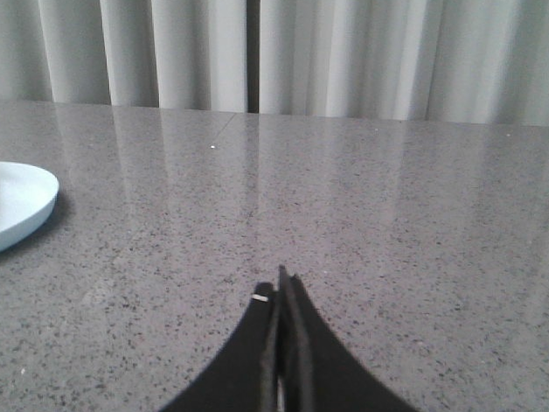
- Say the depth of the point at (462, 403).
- approximately 20.3 centimeters
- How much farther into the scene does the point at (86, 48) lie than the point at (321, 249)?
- approximately 40.6 centimeters
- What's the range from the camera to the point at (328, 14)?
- approximately 66.0 centimeters
